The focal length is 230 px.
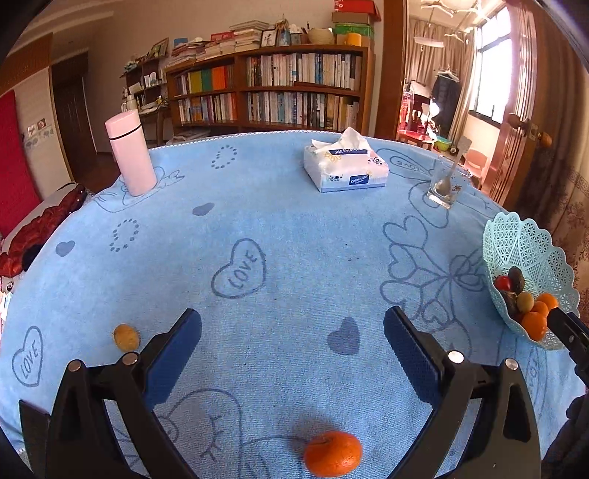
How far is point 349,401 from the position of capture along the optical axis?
0.14m

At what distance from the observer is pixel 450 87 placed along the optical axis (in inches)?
110.99

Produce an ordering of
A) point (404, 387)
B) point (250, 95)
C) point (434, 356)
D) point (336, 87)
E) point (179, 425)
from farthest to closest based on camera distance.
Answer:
1. point (250, 95)
2. point (336, 87)
3. point (404, 387)
4. point (179, 425)
5. point (434, 356)

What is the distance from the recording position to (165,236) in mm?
265

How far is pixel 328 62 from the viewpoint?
97.2cm

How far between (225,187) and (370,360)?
31.8 cm

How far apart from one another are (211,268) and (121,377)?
0.630ft

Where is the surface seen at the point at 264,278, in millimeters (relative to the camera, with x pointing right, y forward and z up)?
(-31, 232, -40)

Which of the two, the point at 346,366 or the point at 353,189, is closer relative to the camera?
the point at 346,366

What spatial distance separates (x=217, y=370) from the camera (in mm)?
159

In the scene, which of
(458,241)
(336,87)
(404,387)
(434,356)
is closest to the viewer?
(434,356)

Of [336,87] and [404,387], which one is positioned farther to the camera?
[336,87]

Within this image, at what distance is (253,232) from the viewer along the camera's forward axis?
27.7 centimetres

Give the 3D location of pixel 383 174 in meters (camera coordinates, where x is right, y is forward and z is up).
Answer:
(0.149, 0.354, 0.109)

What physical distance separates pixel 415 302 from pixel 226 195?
294 millimetres

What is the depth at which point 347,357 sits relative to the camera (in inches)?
6.77

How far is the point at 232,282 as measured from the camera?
22.5 centimetres

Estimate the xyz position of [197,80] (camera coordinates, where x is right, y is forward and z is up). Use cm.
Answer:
(-76.8, 138.9, 127.6)

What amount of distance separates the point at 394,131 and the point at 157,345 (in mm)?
1494

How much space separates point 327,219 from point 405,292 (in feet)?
0.45

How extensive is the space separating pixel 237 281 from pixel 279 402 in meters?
0.13

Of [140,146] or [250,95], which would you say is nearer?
[140,146]

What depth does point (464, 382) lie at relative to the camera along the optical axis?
0.154ft
